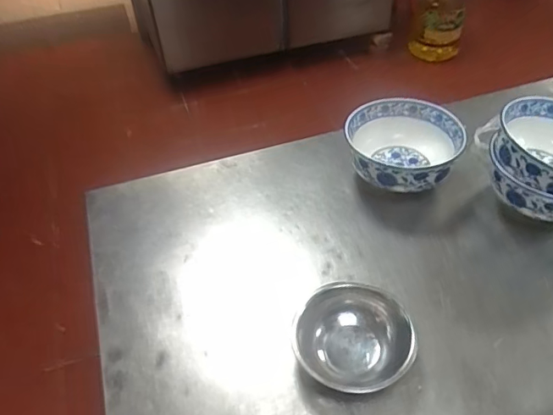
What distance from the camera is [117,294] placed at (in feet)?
2.050

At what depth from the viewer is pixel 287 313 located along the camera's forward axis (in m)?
0.588

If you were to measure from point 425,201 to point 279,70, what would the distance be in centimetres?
170.0

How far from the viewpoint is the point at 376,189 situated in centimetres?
71.9

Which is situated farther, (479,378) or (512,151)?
(512,151)

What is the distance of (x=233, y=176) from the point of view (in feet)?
2.491

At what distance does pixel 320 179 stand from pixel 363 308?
0.248 m

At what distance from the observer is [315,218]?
0.691 m

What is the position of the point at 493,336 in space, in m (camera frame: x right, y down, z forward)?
(0.246, 0.147, 0.545)

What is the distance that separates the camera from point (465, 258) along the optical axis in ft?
2.081

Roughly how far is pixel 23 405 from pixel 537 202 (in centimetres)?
137.4

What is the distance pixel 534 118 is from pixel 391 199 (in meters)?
0.230

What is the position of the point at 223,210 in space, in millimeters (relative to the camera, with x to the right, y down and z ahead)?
(-75, 4, 713)

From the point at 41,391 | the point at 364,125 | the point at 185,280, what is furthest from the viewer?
the point at 41,391

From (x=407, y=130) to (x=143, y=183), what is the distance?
1.369ft

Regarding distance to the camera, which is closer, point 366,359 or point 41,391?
point 366,359

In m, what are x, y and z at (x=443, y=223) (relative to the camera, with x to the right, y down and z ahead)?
(0.233, 0.022, 0.674)

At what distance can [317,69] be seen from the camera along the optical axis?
2.317m

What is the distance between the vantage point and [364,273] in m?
0.613

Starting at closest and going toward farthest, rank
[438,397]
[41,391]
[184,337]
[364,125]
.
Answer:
1. [438,397]
2. [184,337]
3. [364,125]
4. [41,391]

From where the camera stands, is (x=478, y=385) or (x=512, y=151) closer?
(x=478, y=385)

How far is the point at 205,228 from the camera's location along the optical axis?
690 mm

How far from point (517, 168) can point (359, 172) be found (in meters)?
0.207
